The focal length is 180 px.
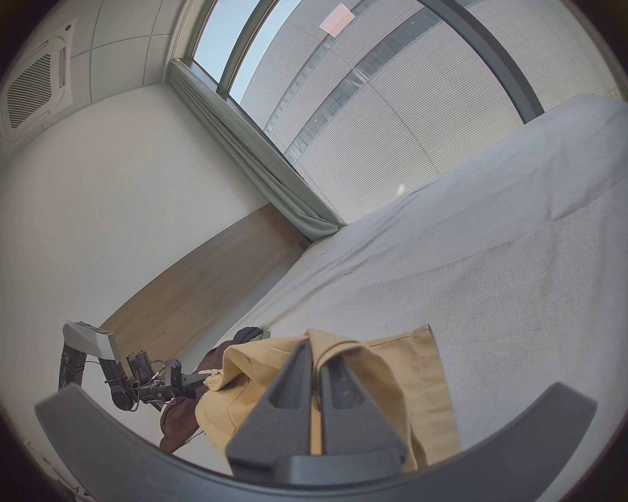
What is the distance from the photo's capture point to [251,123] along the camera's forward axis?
3.615 ft

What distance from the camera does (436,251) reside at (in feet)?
0.95

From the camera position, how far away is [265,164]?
1.11 metres

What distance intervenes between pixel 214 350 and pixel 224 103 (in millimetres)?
1580

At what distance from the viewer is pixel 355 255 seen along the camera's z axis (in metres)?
0.58

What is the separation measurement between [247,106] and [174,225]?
1099mm

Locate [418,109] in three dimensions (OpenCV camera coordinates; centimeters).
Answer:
(51.3, -68.9, 62.8)

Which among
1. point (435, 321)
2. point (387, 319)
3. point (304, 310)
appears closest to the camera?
point (435, 321)

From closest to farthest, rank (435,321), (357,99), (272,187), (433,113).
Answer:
(435,321)
(433,113)
(357,99)
(272,187)

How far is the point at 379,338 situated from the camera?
21.8cm

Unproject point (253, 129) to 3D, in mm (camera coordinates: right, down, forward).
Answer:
(-430, -859, 1050)

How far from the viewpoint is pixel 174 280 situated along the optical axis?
0.79 metres

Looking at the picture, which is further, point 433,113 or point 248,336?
point 433,113

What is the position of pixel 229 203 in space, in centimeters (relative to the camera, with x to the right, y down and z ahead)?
(-61.0, -34.0, 116.1)

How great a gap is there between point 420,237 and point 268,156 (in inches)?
42.43

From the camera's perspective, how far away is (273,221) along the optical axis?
49.98 inches

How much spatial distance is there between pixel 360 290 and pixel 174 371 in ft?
1.63

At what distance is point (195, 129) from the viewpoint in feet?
3.73

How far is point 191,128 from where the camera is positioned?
1116 mm

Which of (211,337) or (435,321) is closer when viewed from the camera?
(435,321)

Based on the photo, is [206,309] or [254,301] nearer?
[206,309]

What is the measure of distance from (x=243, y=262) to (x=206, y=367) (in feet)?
2.27

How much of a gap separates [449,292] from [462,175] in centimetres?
52.0
